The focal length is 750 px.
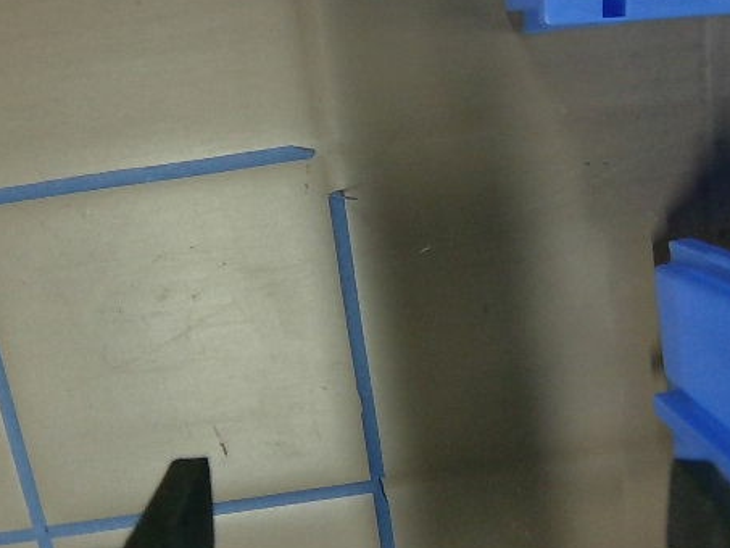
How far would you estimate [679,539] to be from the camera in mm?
138

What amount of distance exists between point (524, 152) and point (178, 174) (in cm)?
21.6

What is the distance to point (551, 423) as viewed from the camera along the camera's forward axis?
1.672ft

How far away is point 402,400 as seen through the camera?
504mm

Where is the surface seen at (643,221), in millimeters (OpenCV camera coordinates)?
(177, -33, 473)

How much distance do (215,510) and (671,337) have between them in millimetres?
322

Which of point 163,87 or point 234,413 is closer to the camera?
point 163,87

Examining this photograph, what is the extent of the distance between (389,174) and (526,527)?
0.876 feet

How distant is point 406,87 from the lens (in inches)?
17.64

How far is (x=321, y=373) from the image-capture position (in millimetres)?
497

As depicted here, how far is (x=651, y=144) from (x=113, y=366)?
0.373 meters

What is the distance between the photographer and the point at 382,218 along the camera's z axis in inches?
18.49

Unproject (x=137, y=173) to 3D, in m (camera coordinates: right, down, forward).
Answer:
(-0.141, -0.062, 0.459)

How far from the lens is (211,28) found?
0.436 m

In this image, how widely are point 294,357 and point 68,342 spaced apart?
14.7 centimetres

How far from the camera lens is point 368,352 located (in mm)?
494

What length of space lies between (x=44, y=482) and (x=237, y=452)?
0.134 meters

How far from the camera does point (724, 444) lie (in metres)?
0.397

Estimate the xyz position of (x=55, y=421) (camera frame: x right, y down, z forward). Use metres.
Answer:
(-0.207, 0.098, 0.503)

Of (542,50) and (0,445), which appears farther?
(0,445)
